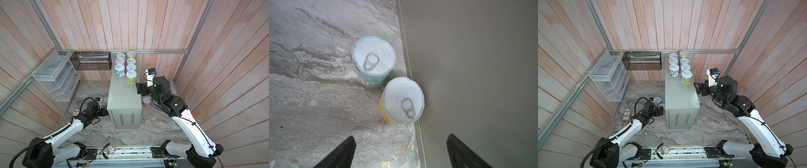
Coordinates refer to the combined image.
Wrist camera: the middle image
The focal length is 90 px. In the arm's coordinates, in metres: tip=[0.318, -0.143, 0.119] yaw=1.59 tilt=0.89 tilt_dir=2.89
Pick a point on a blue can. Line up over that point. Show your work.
Blue can: at (372, 61)
Where the gripper would land: (383, 134)
Offset right in the image ≈ -0.034 m
Offset up in the image ≈ 0.112 m
Image right, in the arm's axes = (cos(yaw), sin(yaw)) = (cos(1.59), sin(1.59)) = (-0.019, 1.000)
Image up, in the arm's axes = (-sin(yaw), cos(yaw)) = (-1.000, -0.019)
Move = offset right × image right + offset up × image up = -0.034 × (-0.019, 1.000) + 0.112 × (-1.000, -0.019) = (-0.111, -0.036) m
Goal = tip + move = (0.318, -0.143) + (-0.111, -0.036) = (0.207, -0.179) m
Distance to move = √((-0.111)² + (-0.036)²) = 0.117 m
Lined up already (within 0.02 m)? 0.117 ≥ 0.02, so no
